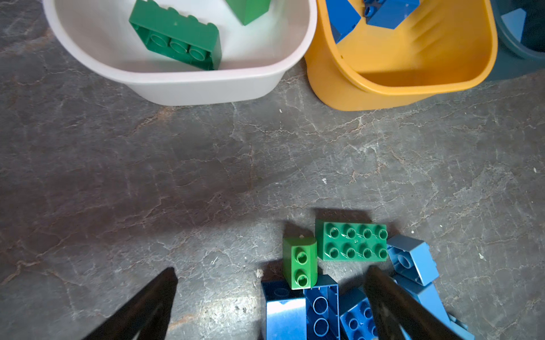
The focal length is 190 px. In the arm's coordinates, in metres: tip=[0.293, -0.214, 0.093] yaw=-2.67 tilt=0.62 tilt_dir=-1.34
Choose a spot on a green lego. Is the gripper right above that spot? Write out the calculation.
Green lego: at (173, 34)
Where the gripper would land: (252, 240)
Error right in the picture ≈ -0.066 m
Error up in the picture ≈ 0.154 m
Picture right, in the arm's axes = (cos(yaw), sin(yaw)) = (cos(-2.67), sin(-2.67)) = (-0.891, -0.454)
Picture up, in the arm's axes = (-sin(yaw), cos(yaw)) = (0.454, -0.891)
Move = error right * picture right + error up * picture up = -0.066 * (-0.891, -0.454) + 0.154 * (0.454, -0.891) = (0.129, -0.107) m
New position = tip + move = (0.293, -0.214) + (0.129, -0.107) = (0.422, -0.321) m
Length of the move = sqrt(0.129^2 + (-0.107)^2) = 0.168 m
Lined up (within 0.02 m)? 0.168 >= 0.02, so no
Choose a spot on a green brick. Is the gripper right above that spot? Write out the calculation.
Green brick: at (347, 241)
Where the gripper would land: (252, 240)
Error right in the picture ≈ 0.085 m
Error up in the picture ≈ -0.001 m
Picture right, in the arm's axes = (cos(yaw), sin(yaw)) = (cos(-2.67), sin(-2.67)) = (-0.891, -0.454)
Picture up, in the arm's axes = (-sin(yaw), cos(yaw)) = (0.454, -0.891)
Move = error right * picture right + error up * picture up = 0.085 * (-0.891, -0.454) + (-0.001) * (0.454, -0.891) = (-0.076, -0.038) m
New position = tip + move = (0.293, -0.214) + (-0.076, -0.038) = (0.217, -0.252) m
Length of the move = sqrt((-0.076)^2 + (-0.038)^2) = 0.085 m
Lined up (within 0.02 m)? 0.085 >= 0.02, so no
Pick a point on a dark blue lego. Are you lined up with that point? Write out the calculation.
Dark blue lego: at (409, 254)
Where the gripper would land: (252, 240)
Error right in the picture ≈ 0.140 m
Error up in the picture ≈ -0.012 m
Picture right, in the arm's axes = (cos(yaw), sin(yaw)) = (cos(-2.67), sin(-2.67)) = (-0.891, -0.454)
Picture up, in the arm's axes = (-sin(yaw), cos(yaw)) = (0.454, -0.891)
Move = error right * picture right + error up * picture up = 0.140 * (-0.891, -0.454) + (-0.012) * (0.454, -0.891) = (-0.130, -0.053) m
New position = tip + move = (0.293, -0.214) + (-0.130, -0.053) = (0.163, -0.267) m
Length of the move = sqrt((-0.130)^2 + (-0.053)^2) = 0.140 m
Lined up (within 0.02 m)? 0.140 >= 0.02, so no
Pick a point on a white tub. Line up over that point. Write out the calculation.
White tub: at (264, 47)
Where the gripper would land: (252, 240)
Error right in the picture ≈ 0.009 m
Error up in the picture ≈ 0.175 m
Picture right, in the arm's axes = (cos(yaw), sin(yaw)) = (cos(-2.67), sin(-2.67)) = (-0.891, -0.454)
Picture up, in the arm's axes = (-sin(yaw), cos(yaw)) = (0.454, -0.891)
Move = error right * picture right + error up * picture up = 0.009 * (-0.891, -0.454) + 0.175 * (0.454, -0.891) = (0.071, -0.160) m
New position = tip + move = (0.293, -0.214) + (0.071, -0.160) = (0.364, -0.374) m
Length of the move = sqrt(0.071^2 + (-0.160)^2) = 0.175 m
Lined up before the move (within 0.02 m)? 0.175 >= 0.02, so no
